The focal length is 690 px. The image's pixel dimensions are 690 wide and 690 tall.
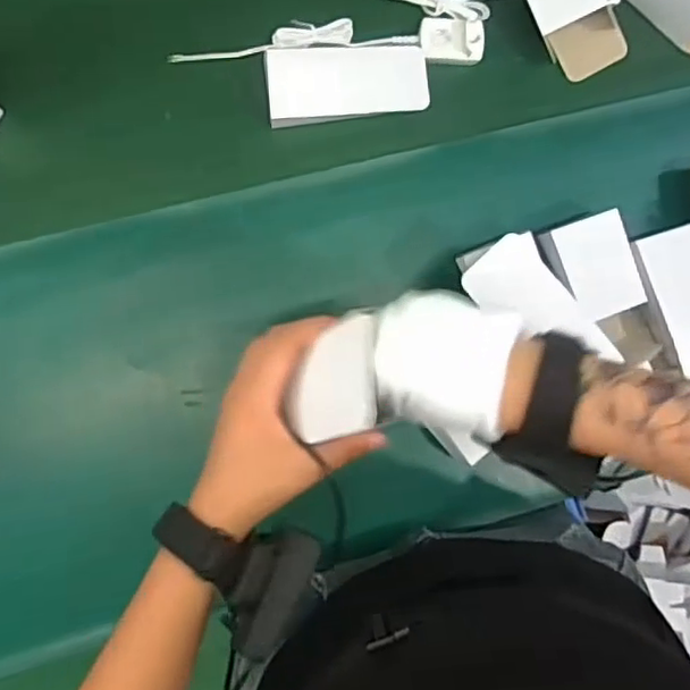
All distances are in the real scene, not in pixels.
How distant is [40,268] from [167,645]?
33.8 centimetres

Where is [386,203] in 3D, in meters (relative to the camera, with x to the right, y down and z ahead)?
(0.038, -0.133, 0.627)

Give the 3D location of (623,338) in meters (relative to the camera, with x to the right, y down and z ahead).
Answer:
(0.264, -0.010, 0.669)

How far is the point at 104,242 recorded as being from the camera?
58.4 cm

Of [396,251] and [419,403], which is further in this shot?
[396,251]

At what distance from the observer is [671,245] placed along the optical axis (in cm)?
64.3

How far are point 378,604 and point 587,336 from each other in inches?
10.67

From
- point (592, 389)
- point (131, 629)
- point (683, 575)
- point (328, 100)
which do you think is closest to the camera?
point (592, 389)

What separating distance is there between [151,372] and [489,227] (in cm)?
34.5

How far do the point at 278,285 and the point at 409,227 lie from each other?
13.6 cm

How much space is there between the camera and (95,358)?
23.91 inches

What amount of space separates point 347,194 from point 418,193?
0.232 ft

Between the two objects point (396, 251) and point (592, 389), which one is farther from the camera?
point (396, 251)

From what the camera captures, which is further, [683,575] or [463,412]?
[683,575]

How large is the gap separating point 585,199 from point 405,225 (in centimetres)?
18.3

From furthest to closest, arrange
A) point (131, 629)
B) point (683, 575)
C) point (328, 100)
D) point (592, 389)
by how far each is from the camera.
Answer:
point (683, 575) > point (328, 100) > point (131, 629) > point (592, 389)

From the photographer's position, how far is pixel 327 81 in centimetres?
60.0

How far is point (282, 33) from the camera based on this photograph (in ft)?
1.991

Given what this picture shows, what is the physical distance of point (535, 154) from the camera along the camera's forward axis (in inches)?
25.56

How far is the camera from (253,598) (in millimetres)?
405

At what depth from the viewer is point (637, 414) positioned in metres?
0.348

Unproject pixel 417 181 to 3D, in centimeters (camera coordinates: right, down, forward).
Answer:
(6.7, -15.6, 63.2)

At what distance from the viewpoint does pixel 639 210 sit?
0.674 m
